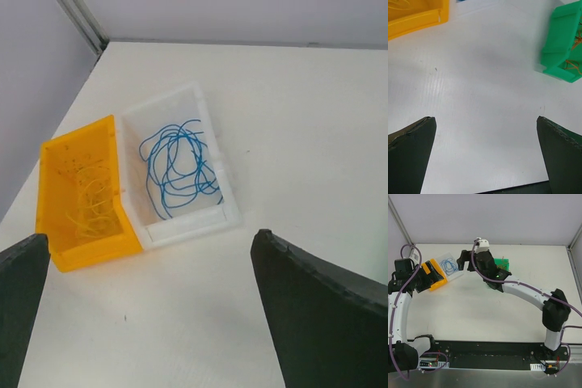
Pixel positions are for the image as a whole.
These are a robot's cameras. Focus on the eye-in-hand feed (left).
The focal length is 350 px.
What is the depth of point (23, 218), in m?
0.569
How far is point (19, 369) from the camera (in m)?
0.117
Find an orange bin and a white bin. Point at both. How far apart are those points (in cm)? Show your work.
Orange bin: pixel (98, 251), depth ≈ 43.6 cm
White bin: pixel (190, 230), depth ≈ 40.4 cm
Gap in the image plane ≈ 11.6 cm
Depth gap = 43.6 − 40.4 = 3.2 cm
Total distance = √(gap in the image plane² + depth gap²) = √(11.6² + 3.2²) = 12.0 cm
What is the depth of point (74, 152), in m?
0.512
